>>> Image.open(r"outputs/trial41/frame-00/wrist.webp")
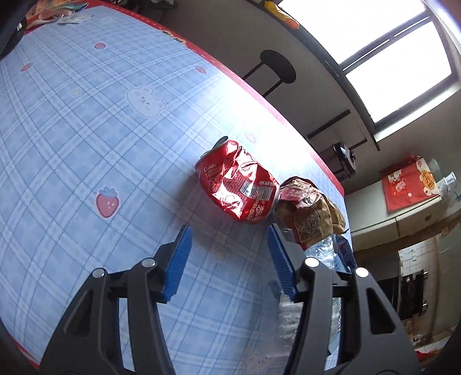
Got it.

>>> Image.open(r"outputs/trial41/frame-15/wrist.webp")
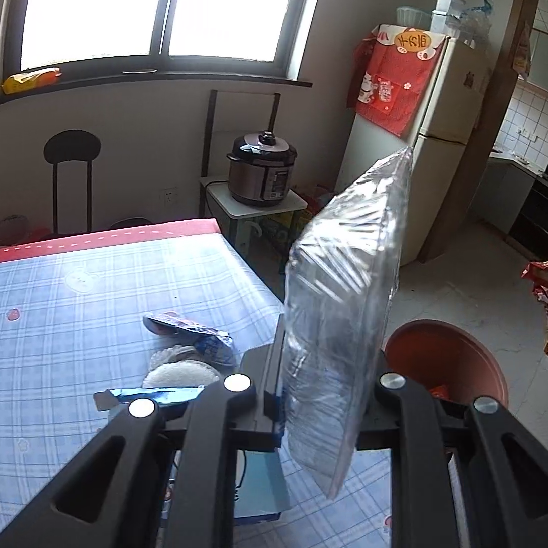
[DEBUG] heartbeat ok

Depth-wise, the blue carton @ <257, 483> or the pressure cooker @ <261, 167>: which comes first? the blue carton
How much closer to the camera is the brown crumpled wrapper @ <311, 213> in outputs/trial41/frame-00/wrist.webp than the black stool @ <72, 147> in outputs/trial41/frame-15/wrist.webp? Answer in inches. 22.9 inches
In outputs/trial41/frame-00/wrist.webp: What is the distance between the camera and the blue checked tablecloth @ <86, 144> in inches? 5.7 inches
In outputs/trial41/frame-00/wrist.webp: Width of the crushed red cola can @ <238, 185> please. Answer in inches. 3.8 inches
